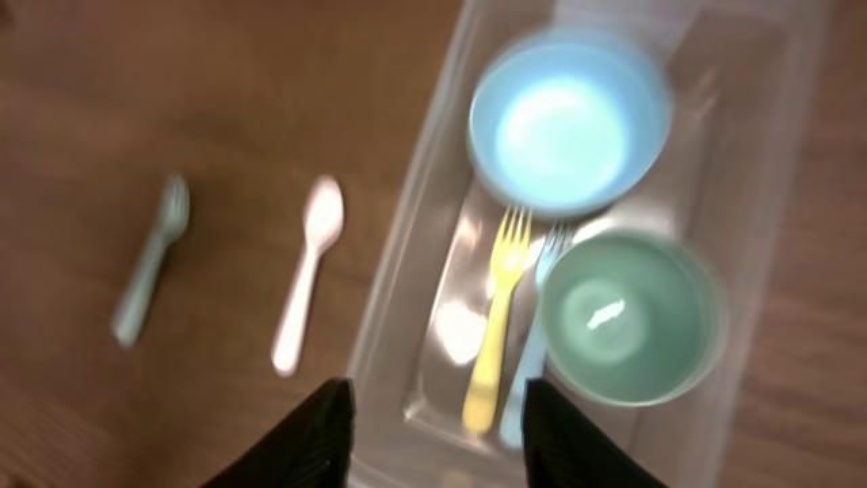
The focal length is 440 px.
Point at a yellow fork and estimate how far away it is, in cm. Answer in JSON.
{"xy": [495, 316], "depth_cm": 33.3}
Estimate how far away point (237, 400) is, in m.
0.374
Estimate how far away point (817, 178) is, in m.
0.302
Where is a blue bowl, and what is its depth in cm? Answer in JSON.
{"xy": [569, 122], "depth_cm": 32.5}
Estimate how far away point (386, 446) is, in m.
0.338
